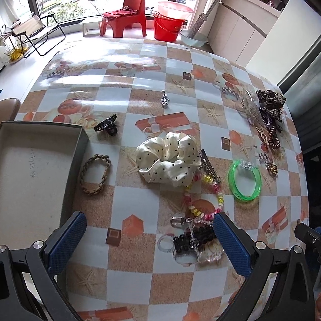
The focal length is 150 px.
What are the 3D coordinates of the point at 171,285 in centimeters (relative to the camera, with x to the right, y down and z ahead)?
(2.2, 19.0, 17.5)

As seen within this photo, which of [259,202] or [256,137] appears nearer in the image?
[259,202]

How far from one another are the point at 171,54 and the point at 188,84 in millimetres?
119

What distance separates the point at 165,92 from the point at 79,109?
16.9 centimetres

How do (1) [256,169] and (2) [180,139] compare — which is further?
(1) [256,169]

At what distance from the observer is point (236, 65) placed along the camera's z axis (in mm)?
374

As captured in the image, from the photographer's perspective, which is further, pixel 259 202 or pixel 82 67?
pixel 82 67

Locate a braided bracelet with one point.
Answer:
[95, 174]

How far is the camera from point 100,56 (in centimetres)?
29.7

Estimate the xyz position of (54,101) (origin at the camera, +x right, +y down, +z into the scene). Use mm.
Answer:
(-216, -126, 242)

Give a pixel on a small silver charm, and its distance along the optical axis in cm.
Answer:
(164, 101), 27.4 cm

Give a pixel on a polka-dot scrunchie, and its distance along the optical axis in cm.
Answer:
(167, 158), 21.4 cm

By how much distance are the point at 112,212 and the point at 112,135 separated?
0.394 feet

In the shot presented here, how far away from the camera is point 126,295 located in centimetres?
15.8

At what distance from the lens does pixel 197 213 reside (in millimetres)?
213

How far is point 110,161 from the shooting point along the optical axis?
0.221m

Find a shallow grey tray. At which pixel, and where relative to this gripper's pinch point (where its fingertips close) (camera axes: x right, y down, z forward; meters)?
(24,178), offset (-0.220, -0.015, 0.053)

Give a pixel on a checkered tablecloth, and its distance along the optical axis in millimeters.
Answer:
[138, 74], 292 millimeters

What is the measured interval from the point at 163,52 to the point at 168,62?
4.6 cm

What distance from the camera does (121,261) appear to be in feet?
0.583

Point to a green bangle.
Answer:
(244,180)

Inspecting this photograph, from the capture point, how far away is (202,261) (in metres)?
0.195

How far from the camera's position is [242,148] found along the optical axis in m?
0.275
